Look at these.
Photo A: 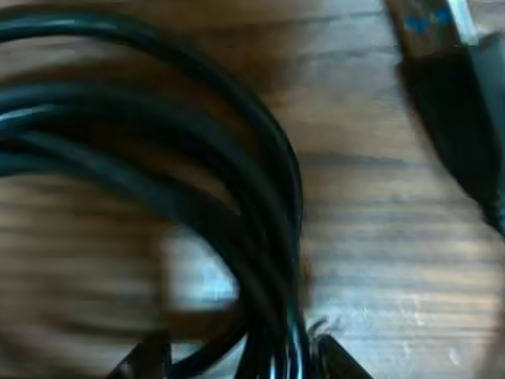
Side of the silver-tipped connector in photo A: right.
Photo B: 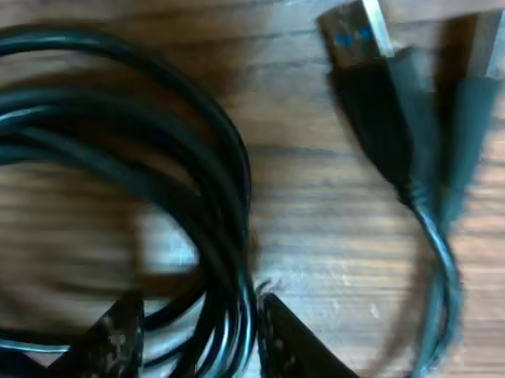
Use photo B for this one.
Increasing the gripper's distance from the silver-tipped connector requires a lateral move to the left.
